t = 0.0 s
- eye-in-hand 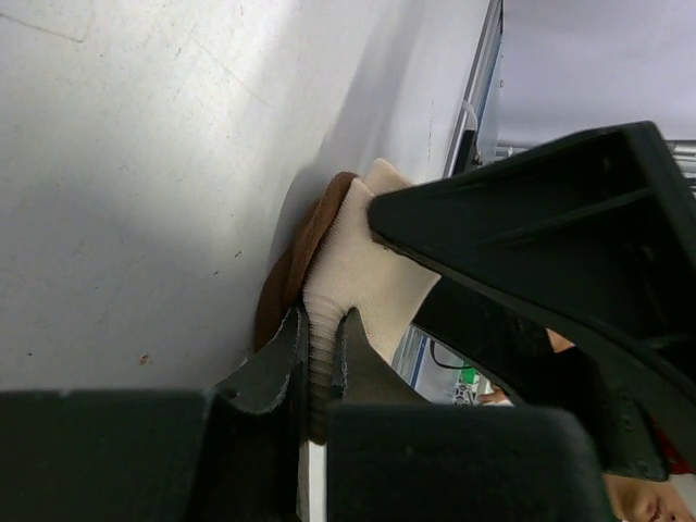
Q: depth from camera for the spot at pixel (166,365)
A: roughly 10.7 centimeters
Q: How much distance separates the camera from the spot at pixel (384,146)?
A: roughly 22.4 centimeters
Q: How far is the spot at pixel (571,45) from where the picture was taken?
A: roughly 51.0 centimeters
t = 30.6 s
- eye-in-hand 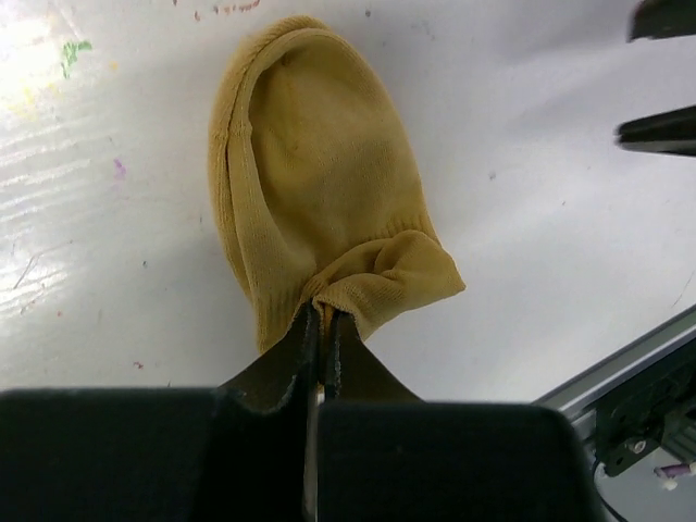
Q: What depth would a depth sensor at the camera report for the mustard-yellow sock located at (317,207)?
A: roughly 13.8 centimeters
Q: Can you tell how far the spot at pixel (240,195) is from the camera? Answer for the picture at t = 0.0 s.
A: roughly 12.2 centimeters
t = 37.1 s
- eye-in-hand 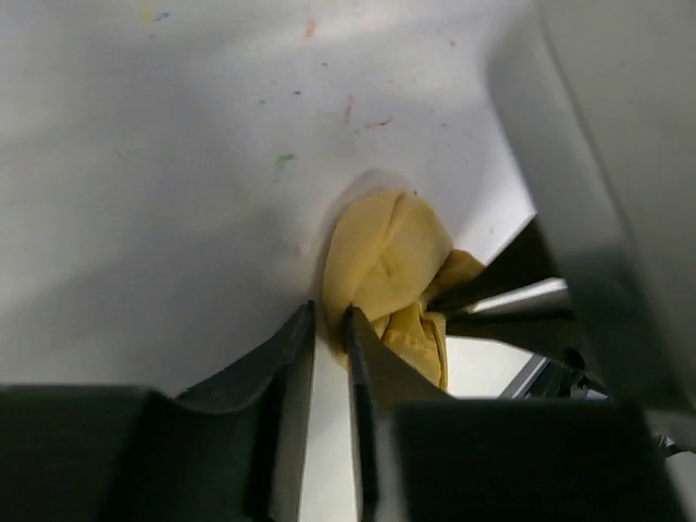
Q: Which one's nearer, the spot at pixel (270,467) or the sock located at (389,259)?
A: the spot at pixel (270,467)
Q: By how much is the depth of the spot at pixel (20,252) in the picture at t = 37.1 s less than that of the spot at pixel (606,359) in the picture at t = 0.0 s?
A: 2.3 centimeters
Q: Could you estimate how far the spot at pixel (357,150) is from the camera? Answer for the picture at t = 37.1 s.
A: roughly 15.0 centimeters
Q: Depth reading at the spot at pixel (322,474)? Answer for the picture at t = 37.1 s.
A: roughly 18.4 centimeters
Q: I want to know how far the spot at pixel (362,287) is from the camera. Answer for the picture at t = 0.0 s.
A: roughly 14.1 centimeters
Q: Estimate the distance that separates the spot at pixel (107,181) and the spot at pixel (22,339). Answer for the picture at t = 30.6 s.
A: roughly 5.5 centimeters
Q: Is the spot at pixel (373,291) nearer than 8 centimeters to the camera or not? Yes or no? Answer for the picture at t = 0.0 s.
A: no
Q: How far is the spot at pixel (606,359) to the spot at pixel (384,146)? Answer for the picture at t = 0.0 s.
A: roughly 15.0 centimeters
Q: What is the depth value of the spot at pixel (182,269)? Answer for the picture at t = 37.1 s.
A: roughly 11.6 centimeters
